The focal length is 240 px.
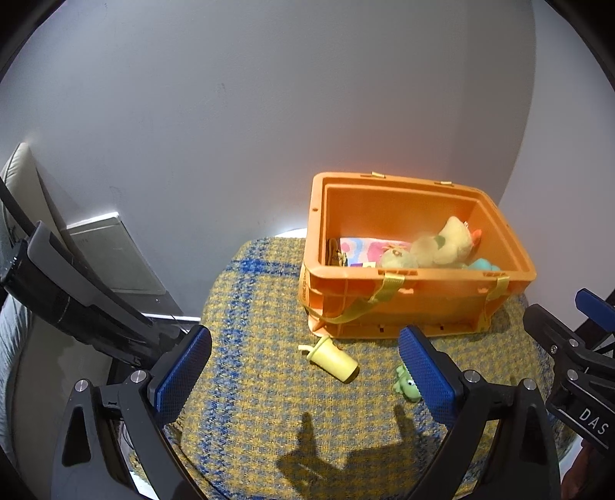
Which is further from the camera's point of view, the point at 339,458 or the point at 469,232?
the point at 469,232

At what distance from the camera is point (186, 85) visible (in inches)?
10.52

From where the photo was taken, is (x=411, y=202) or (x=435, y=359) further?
(x=411, y=202)

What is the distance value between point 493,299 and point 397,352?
153mm

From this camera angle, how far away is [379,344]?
0.298 meters

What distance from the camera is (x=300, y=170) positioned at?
39.4 centimetres

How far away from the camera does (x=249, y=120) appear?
32.4cm

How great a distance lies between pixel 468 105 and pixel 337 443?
542 mm

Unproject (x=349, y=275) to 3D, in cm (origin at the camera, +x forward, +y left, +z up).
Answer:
(21.1, -4.0, -1.6)

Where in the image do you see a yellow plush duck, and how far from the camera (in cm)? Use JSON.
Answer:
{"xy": [449, 246], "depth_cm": 32.5}

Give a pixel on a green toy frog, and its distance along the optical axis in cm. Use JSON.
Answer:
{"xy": [407, 387], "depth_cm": 22.8}

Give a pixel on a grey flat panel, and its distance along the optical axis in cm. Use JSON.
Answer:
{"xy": [115, 257], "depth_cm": 56.2}

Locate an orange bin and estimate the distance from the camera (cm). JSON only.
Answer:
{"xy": [415, 300], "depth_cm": 24.0}

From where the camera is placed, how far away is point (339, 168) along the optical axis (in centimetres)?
38.7

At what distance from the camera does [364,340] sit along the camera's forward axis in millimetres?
305

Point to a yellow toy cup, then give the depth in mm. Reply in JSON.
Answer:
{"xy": [332, 357], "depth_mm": 266}

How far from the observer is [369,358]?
0.288 meters

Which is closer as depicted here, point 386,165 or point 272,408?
point 272,408

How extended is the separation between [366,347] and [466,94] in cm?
44.4

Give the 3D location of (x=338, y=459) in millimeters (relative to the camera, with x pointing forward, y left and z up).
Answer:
(199, -40, -234)

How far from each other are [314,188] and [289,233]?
17.1cm

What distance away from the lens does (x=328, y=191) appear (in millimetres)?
342
